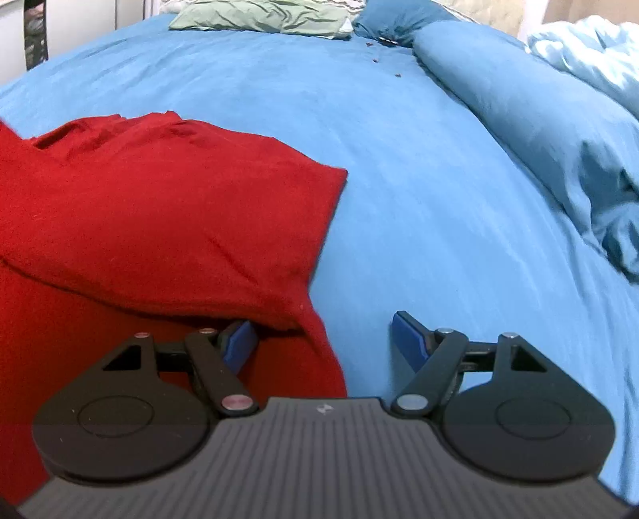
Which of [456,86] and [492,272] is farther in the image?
[456,86]

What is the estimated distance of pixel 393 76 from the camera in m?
0.620

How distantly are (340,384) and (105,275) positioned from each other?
0.135m

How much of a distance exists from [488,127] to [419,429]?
1.683 feet

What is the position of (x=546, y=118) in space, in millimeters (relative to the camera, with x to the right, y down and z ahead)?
(275, -169, 265)

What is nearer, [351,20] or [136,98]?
[136,98]

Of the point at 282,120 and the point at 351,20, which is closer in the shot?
the point at 282,120

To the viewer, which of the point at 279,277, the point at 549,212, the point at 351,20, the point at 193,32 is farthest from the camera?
the point at 351,20

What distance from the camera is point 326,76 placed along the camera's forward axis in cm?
51.7

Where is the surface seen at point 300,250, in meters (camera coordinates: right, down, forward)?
(-0.015, -0.002, 0.174)

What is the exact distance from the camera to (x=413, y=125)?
39.9 cm

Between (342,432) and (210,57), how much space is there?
2.415 feet

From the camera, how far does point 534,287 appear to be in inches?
8.27

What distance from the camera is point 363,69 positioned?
2.055 ft

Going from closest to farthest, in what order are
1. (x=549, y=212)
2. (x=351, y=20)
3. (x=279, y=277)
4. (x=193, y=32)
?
(x=279, y=277)
(x=549, y=212)
(x=193, y=32)
(x=351, y=20)

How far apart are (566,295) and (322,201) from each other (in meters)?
0.242

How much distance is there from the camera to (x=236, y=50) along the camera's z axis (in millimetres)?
607

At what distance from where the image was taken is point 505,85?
0.343m

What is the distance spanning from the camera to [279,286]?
15.1 cm

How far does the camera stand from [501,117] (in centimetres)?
35.3

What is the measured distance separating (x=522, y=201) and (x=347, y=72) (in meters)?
0.471

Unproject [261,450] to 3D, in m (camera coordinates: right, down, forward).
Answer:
(-0.012, 0.036, 0.045)

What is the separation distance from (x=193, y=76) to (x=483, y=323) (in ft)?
1.851
